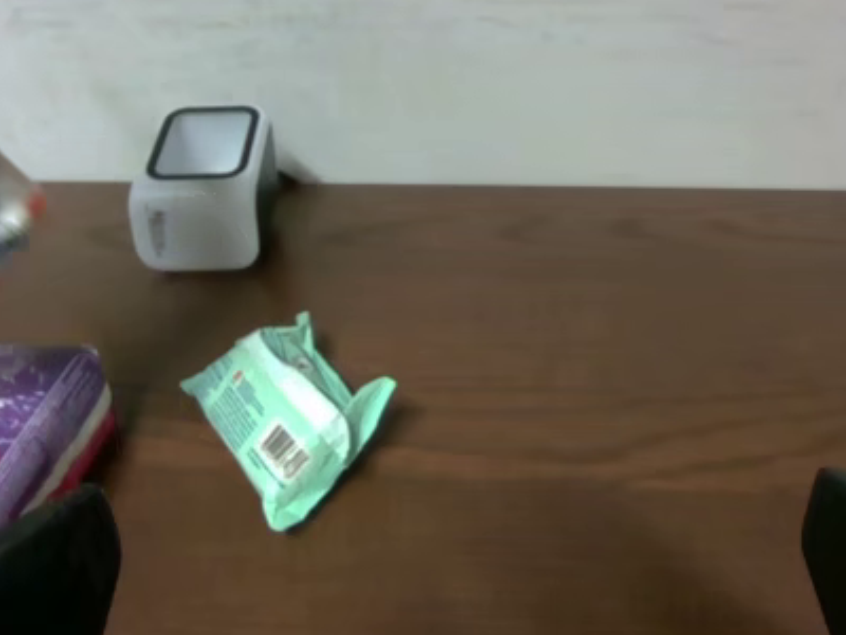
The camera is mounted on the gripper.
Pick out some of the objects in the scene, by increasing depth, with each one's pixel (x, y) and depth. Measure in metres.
- light green packet: [290, 422]; 0.307 m
- white electronic device: [201, 202]; 0.463 m

